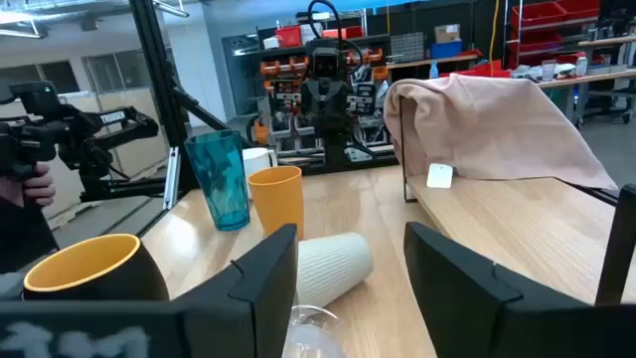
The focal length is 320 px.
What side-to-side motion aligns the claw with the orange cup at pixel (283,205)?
2.4in to the left, roughly.
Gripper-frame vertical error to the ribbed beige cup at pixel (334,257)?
Move the gripper 5.2in down.
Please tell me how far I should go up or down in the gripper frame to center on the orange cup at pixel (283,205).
It's 5.2in down.
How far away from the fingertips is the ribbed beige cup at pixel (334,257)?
I estimate 8.9in.
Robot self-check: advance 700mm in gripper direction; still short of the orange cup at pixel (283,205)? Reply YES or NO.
NO.
